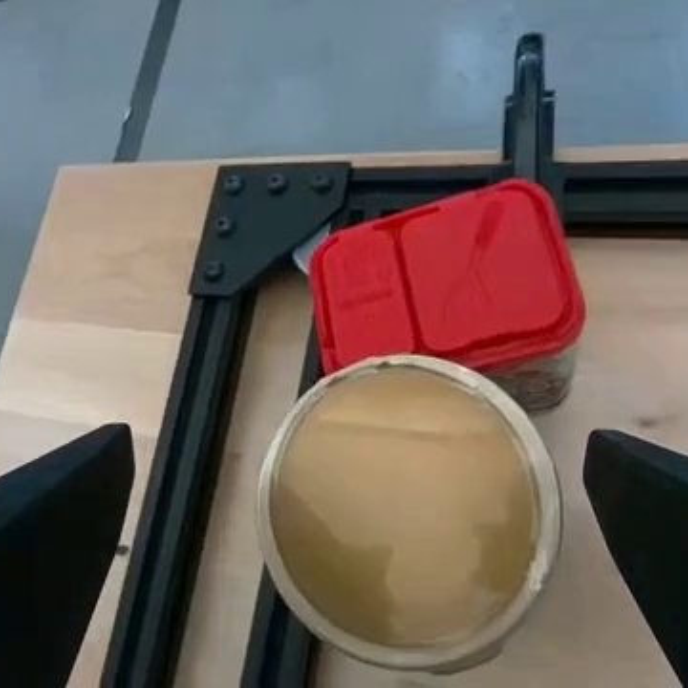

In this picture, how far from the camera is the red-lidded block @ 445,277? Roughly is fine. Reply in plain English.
Measured from the camera, the red-lidded block @ 445,277 is 16 cm away.
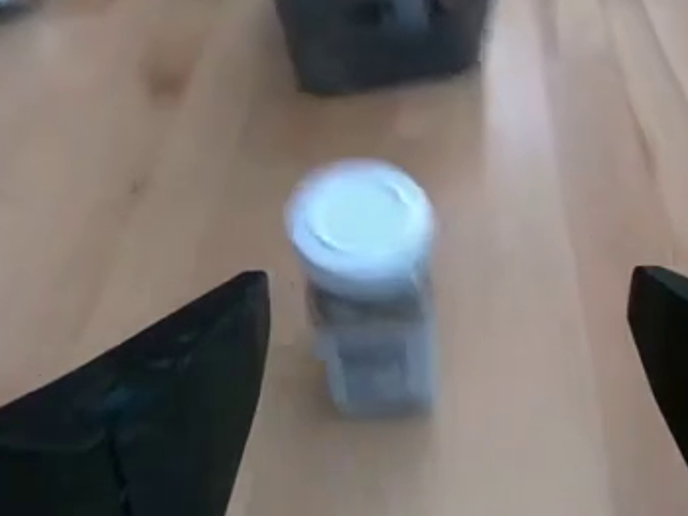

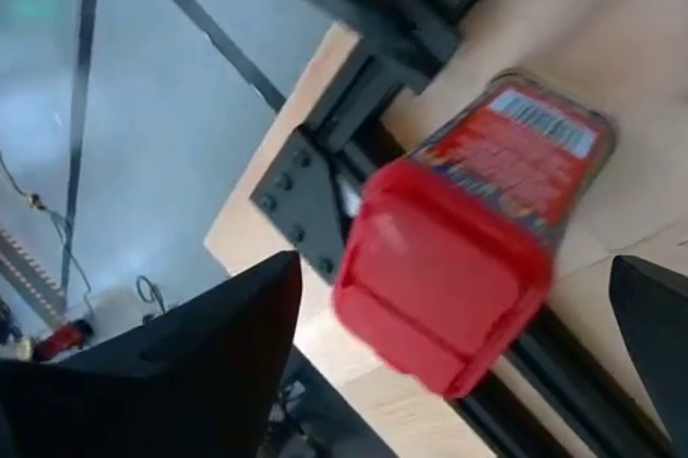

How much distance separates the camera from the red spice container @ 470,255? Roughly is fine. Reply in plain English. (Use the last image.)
The z-distance from the camera to the red spice container @ 470,255 is 10 cm.
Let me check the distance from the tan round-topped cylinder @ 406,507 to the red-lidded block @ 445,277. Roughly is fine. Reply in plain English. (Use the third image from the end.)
The red-lidded block @ 445,277 lies at a distance from the tan round-topped cylinder @ 406,507 of about 6 cm.
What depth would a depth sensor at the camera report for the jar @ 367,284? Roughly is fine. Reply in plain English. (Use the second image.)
Judging by eye, the jar @ 367,284 is 20 cm from the camera.
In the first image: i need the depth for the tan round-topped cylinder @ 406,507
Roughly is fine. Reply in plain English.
The tan round-topped cylinder @ 406,507 appears at a camera distance of 12 cm.
